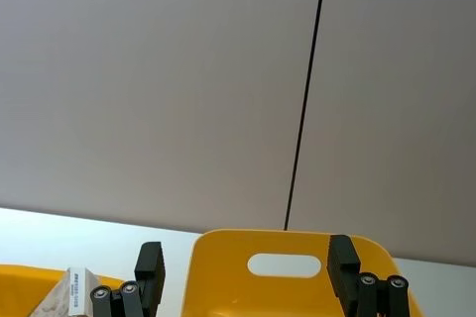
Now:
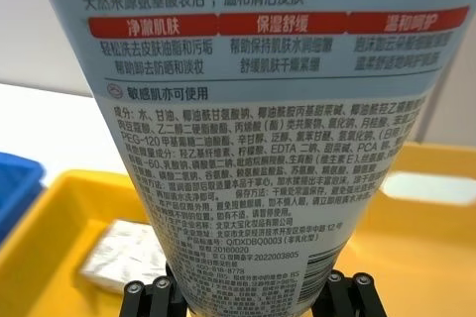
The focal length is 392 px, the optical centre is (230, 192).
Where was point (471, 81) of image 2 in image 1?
[307, 189]
